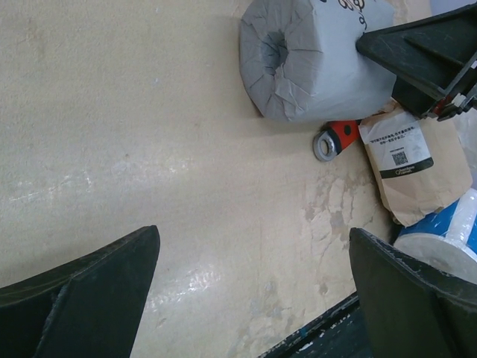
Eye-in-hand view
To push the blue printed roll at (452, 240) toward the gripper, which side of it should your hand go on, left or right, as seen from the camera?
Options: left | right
right
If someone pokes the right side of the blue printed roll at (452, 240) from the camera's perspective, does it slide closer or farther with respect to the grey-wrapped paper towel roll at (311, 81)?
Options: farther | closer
closer
